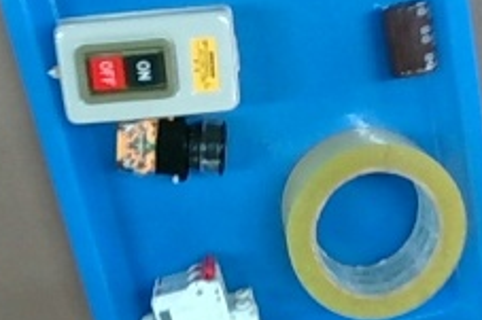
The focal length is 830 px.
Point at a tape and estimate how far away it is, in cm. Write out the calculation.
Position in the image: (393, 287)
Edge pixels: (331, 139), (416, 308)
Span in pixels = sqrt((416 - 331)^2 + (308 - 139)^2) = 189 px
Actual span ≈ 11.7 cm
Distance from the camera = focal length * actual span / span in pixels = 830 * 11.7 / 189 = 51.4 cm
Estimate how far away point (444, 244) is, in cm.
49.9
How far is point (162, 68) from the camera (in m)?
0.454
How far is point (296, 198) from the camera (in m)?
0.489
